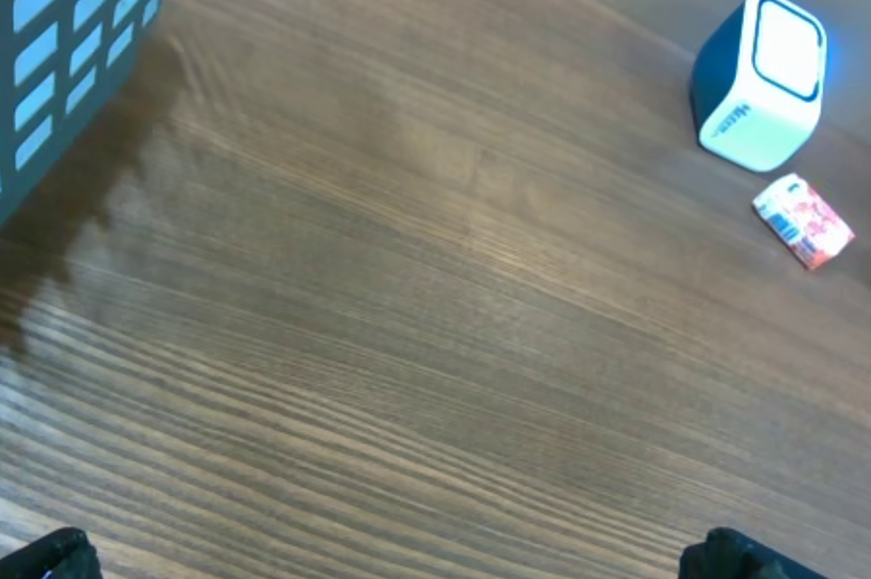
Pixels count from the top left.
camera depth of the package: 50.8 centimetres
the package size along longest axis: 7.6 centimetres
